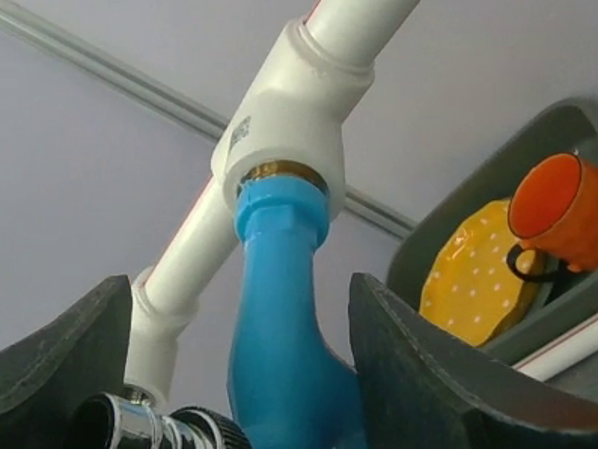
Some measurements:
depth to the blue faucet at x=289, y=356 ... 13 centimetres.
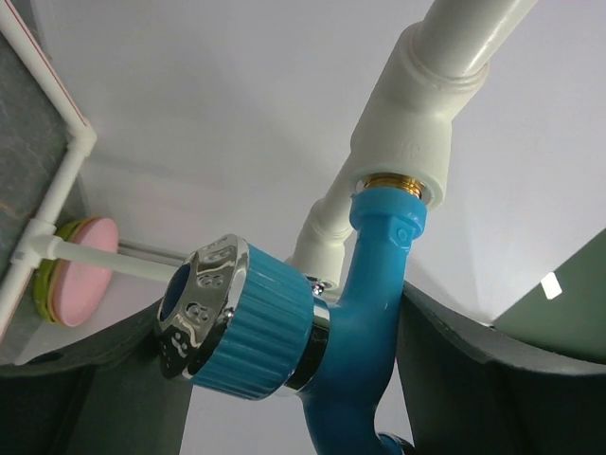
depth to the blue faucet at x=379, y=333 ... 11 centimetres.
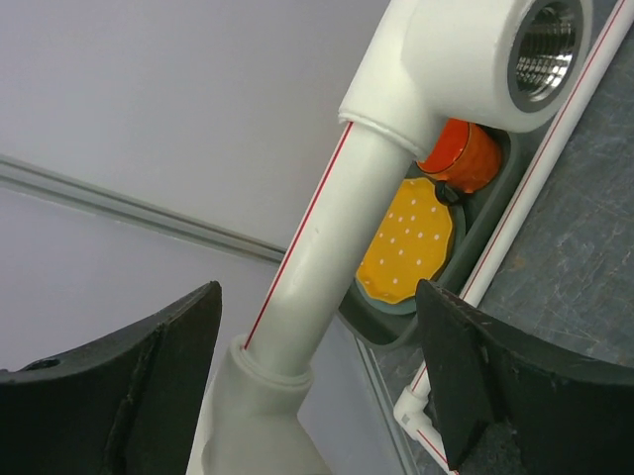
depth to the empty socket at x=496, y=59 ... 9 centimetres.
